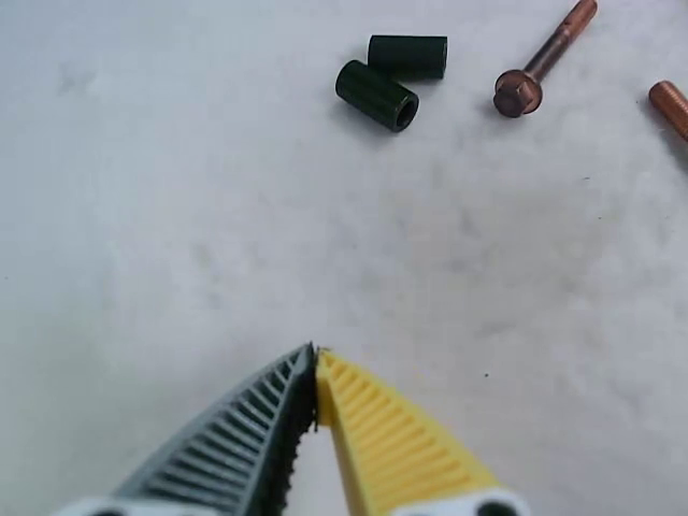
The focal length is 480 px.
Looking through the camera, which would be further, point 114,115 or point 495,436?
point 114,115

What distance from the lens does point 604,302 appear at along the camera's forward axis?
162 millimetres

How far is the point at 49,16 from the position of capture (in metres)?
0.262

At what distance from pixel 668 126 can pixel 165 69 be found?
0.218 metres

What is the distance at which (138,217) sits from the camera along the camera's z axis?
0.205m

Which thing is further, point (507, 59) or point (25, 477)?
point (507, 59)

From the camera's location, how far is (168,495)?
7.9 cm

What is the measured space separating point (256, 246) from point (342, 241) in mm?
34

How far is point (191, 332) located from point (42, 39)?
19.2 centimetres

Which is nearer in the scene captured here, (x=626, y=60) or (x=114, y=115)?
(x=626, y=60)

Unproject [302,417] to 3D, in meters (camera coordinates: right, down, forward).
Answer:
(-0.010, 0.036, 0.110)

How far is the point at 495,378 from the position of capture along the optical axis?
0.159 metres

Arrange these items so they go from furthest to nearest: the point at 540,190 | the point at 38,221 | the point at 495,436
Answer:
the point at 38,221 → the point at 540,190 → the point at 495,436

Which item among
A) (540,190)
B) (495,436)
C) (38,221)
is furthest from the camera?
(38,221)

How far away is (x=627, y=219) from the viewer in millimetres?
172

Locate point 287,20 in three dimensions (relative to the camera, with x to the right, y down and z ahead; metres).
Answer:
(-0.028, -0.114, 0.233)

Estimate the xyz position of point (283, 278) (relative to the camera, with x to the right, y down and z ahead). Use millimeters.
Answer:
(-24, 7, 184)

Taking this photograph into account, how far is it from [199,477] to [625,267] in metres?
0.150

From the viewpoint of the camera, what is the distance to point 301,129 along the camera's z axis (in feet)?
0.685

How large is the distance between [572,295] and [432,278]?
4.7 centimetres

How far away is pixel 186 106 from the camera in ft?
0.734

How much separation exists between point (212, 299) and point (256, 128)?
3.09 inches

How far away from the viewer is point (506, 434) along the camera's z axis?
0.497 ft
